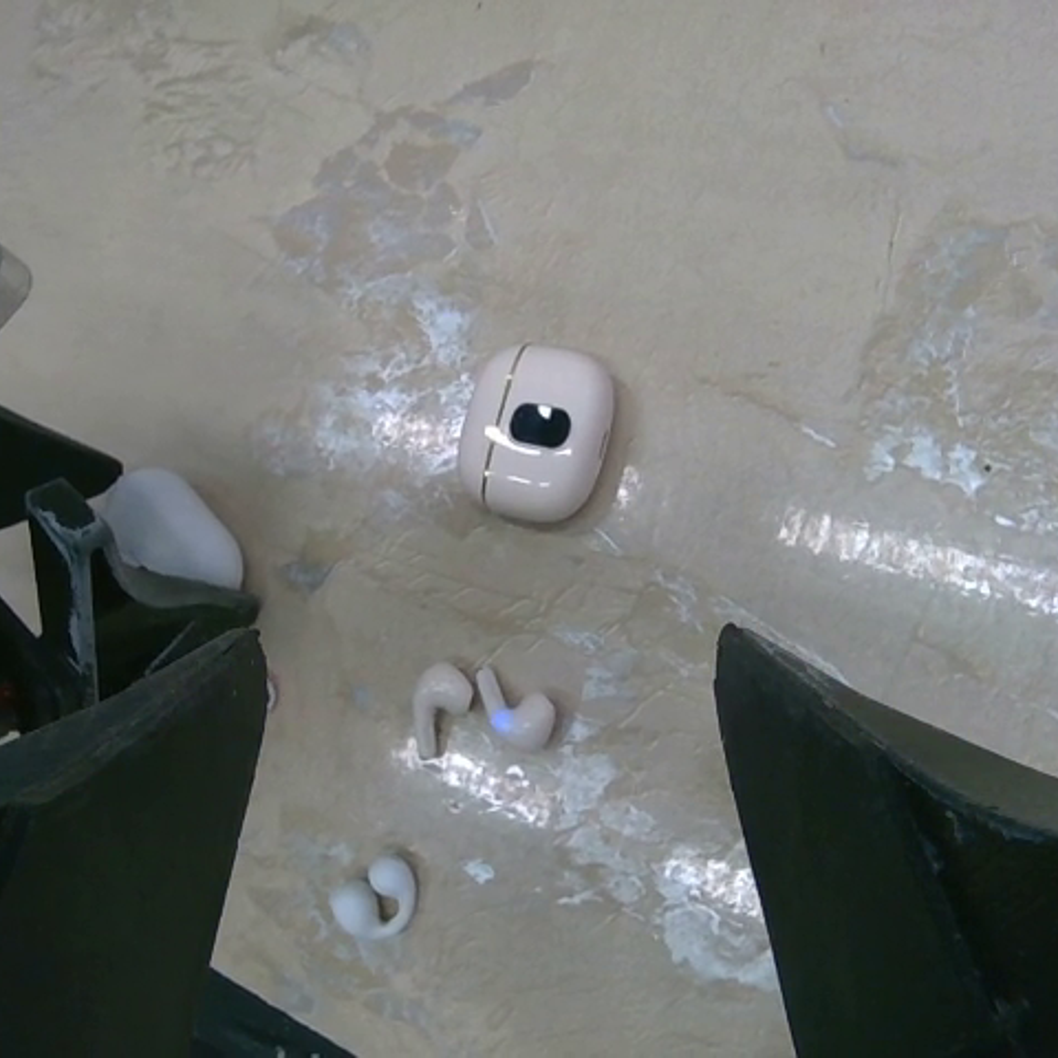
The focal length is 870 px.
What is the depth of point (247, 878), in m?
0.300
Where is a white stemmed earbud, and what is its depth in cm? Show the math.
Position in the image: (525, 726)
Endpoints: (481, 696), (552, 731)
Apparent span = √((552 - 481)² + (731 - 696)²) = 79 px
Physical span ≈ 2.4 cm
Depth = focal length × physical span / apparent span = 870 × 2.4 / 79 = 26.4 cm
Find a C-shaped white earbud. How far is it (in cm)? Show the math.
Position in the image: (393, 880)
Endpoints: (342, 930), (413, 877)
Apparent span = √((413 - 342)² + (930 - 877)²) = 89 px
Physical span ≈ 2.7 cm
Depth = focal length × physical span / apparent span = 870 × 2.7 / 89 = 26.4 cm
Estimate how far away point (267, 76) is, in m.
0.353
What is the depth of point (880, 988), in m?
0.084
